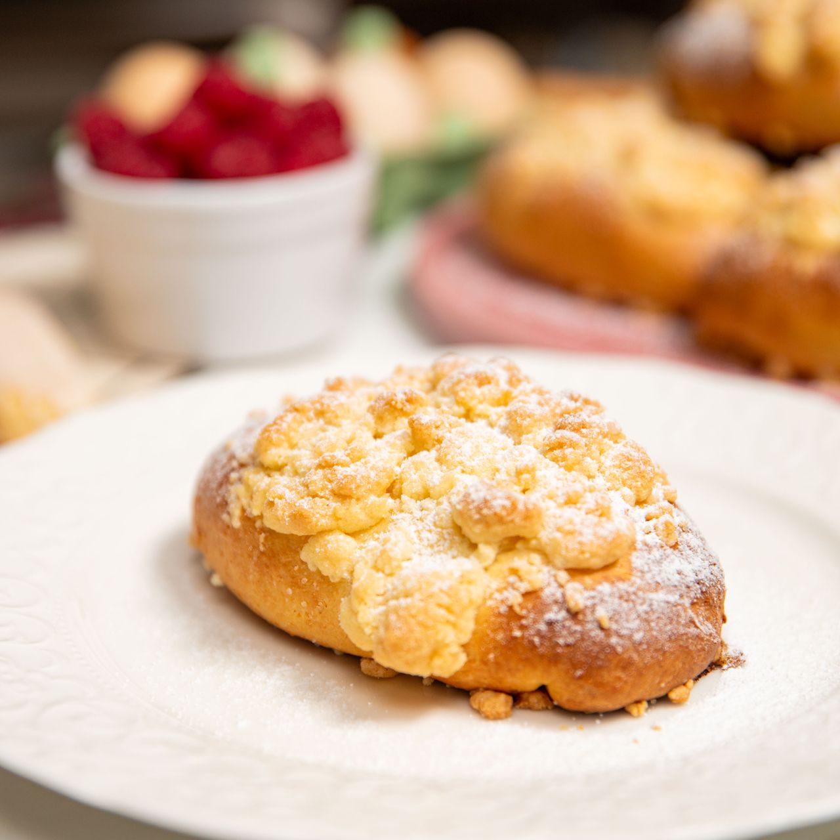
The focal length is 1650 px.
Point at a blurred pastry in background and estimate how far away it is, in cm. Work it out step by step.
Position in the image: (614, 195)
Edge pixels: (480, 185), (747, 205)
Size in pixels = √((747 - 480)² + (205 - 185)²) = 268 px
Actual size ≈ 8.3 cm
Depth = focal length × actual size / size in pixels = 1650 × 8.3 / 268 = 51.1 cm
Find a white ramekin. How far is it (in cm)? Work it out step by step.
Position in the image: (222, 255)
Edge pixels: (90, 255), (357, 255)
Size in pixels = 357 - 90 = 267 px
Actual size ≈ 7.8 cm
Depth = focal length × actual size / size in pixels = 1650 × 7.8 / 267 = 48.2 cm
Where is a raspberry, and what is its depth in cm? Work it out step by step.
Position in the image: (134, 161)
Edge pixels: (93, 152), (177, 168)
Size in pixels = √((177 - 93)² + (168 - 152)²) = 86 px
Actual size ≈ 2.5 cm
Depth = focal length × actual size / size in pixels = 1650 × 2.5 / 86 = 48.0 cm
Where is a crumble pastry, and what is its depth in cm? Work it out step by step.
Position in the image: (465, 536)
Edge pixels: (205, 468), (722, 608)
Size in pixels = √((722 - 205)² + (608 - 468)²) = 536 px
Actual size ≈ 10.9 cm
Depth = focal length × actual size / size in pixels = 1650 × 10.9 / 536 = 33.6 cm
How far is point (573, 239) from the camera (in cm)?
51.0
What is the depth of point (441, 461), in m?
0.340
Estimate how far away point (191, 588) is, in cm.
36.3
